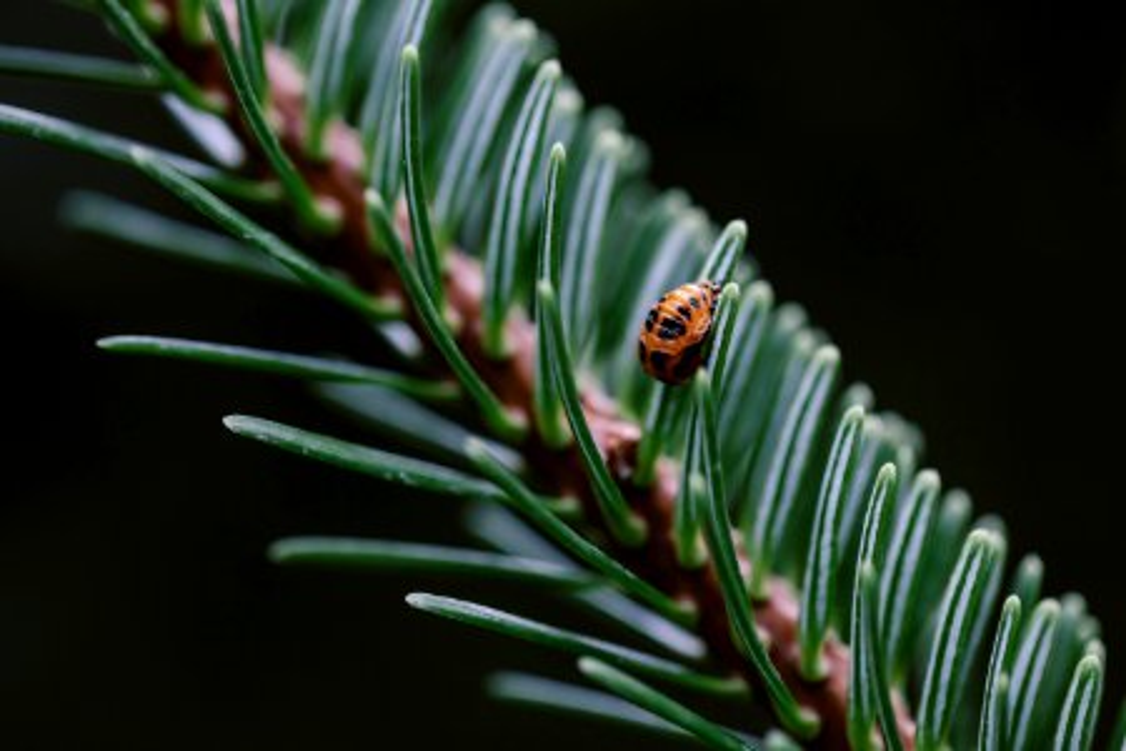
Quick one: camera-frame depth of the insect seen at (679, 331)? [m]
~0.129 meters

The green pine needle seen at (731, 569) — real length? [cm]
~2.1 centimeters

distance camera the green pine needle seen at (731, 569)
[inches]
~4.8 inches

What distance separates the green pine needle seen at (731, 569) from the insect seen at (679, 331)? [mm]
~16 millimeters

